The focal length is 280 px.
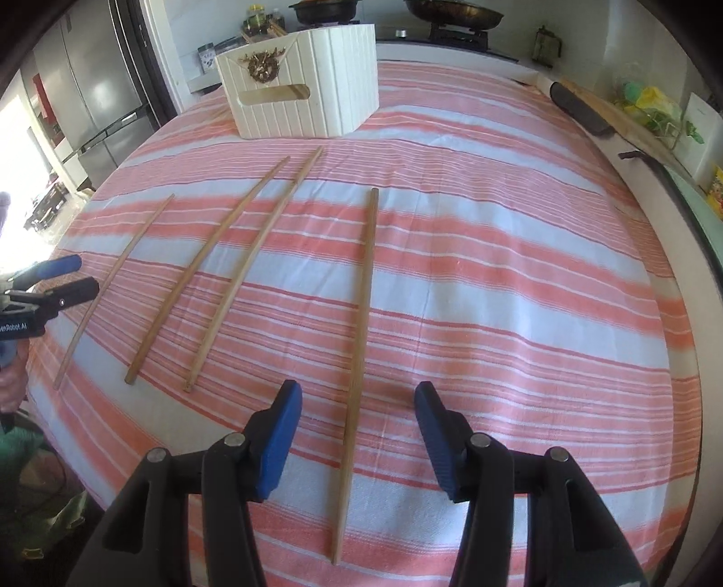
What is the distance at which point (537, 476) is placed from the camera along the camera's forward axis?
6.1 cm

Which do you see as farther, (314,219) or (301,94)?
(301,94)

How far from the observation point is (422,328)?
14.0 cm

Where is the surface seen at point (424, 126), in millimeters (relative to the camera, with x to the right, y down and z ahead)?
(75, -205, 250)

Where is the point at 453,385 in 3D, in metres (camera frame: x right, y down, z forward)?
(0.046, 0.035, 0.124)

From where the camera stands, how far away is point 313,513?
9.8 centimetres

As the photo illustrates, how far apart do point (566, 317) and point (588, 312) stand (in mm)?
23

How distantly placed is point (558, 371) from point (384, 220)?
0.475 ft

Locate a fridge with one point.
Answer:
(94, 104)

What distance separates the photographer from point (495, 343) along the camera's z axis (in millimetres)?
131

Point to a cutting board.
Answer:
(614, 119)

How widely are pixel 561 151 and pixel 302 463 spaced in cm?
40.7

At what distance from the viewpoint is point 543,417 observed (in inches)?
4.33

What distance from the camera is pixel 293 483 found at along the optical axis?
0.106 metres

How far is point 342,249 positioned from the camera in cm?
17.0

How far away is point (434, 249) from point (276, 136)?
0.772 ft

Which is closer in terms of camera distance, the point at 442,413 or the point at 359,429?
the point at 442,413

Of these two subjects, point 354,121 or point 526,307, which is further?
point 354,121

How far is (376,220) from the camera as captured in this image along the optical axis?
0.181m
